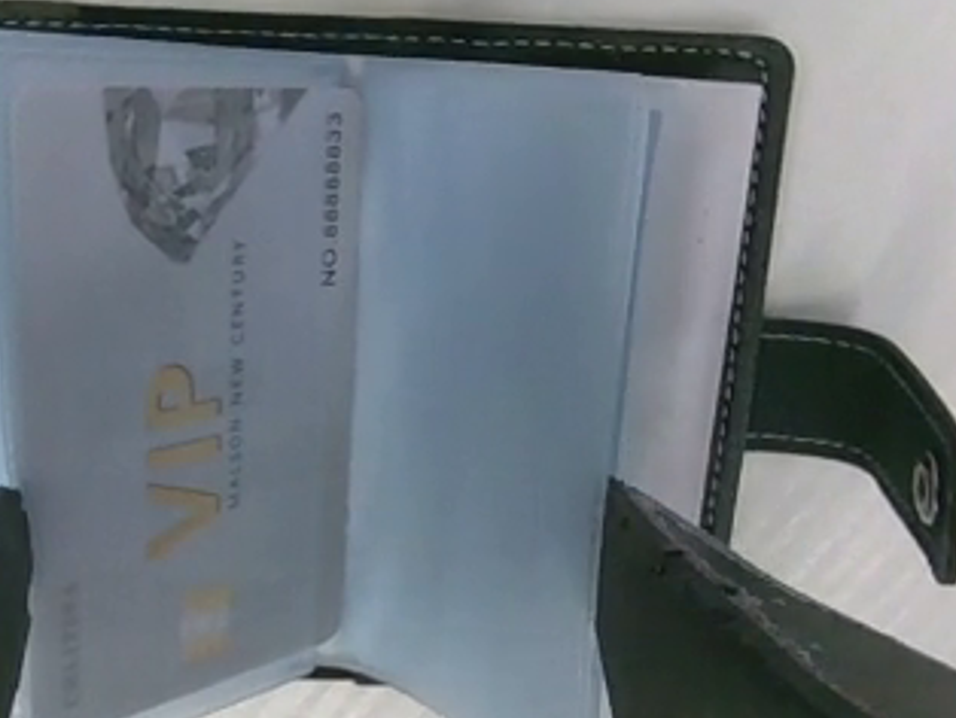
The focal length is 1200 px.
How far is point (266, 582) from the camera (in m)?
0.168
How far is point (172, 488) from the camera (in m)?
0.153
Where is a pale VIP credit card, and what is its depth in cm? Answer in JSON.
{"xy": [184, 205], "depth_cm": 14.5}
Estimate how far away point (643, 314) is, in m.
0.155
